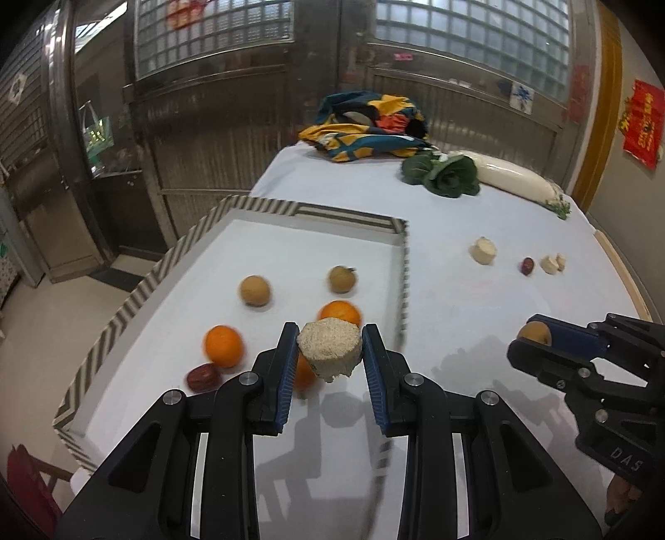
What's the as-the-crow-flies distance from point [312, 187] to point [333, 230], in mm?
Answer: Point [333, 230] lies at a distance from point [312, 187] of about 142 millimeters.
Can you tell how far point [333, 230] is from the camera, in mm?
Answer: The z-distance from the camera to point [333, 230] is 300 millimeters.
Depth of point [296, 212] from the viewer, in mm?
Answer: Point [296, 212] sits 298 millimeters from the camera.
